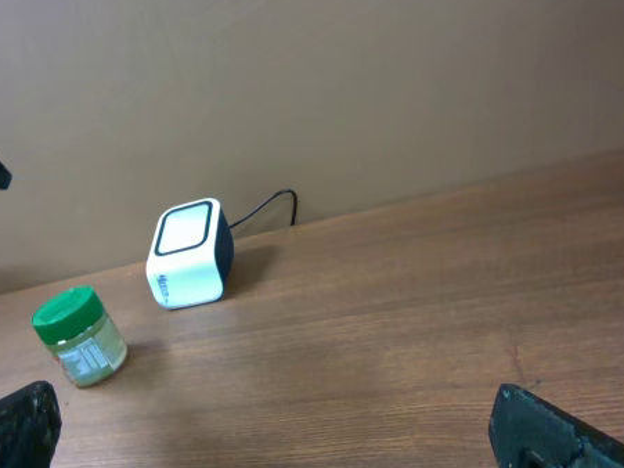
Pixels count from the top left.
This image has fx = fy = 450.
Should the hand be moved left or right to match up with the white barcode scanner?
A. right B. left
B
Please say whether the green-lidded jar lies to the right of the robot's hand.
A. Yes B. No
B
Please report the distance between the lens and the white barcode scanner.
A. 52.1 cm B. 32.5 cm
A
